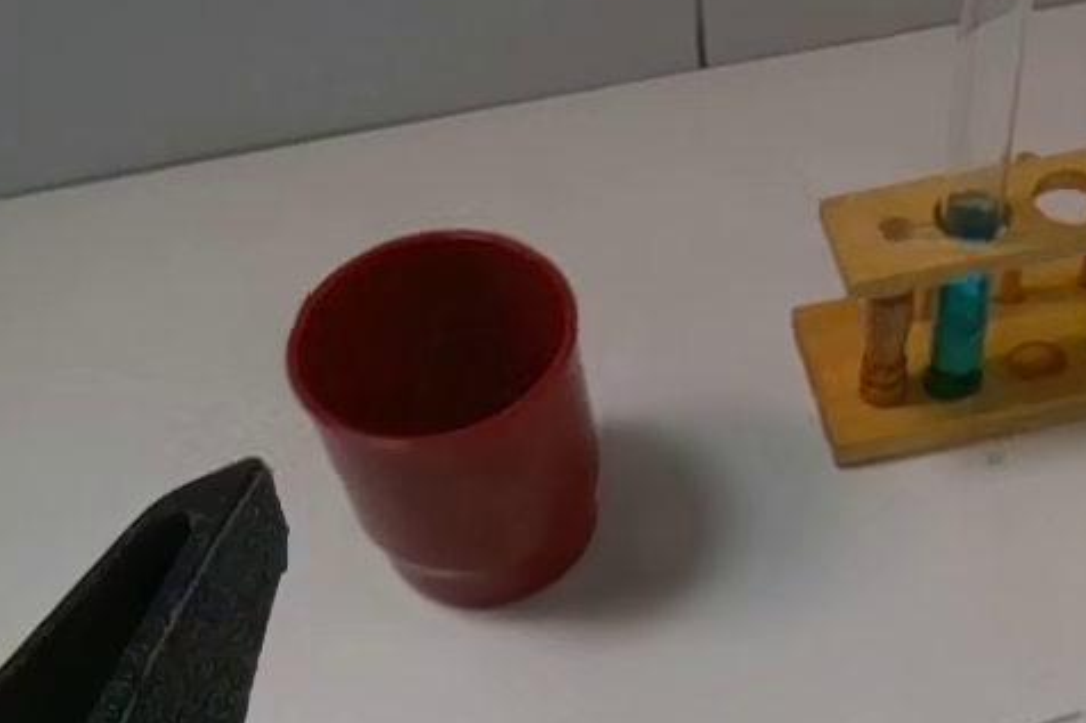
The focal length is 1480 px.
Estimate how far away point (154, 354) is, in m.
0.529
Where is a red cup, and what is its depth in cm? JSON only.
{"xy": [430, 356], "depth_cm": 46.3}
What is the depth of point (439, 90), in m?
0.598
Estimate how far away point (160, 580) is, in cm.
10.6
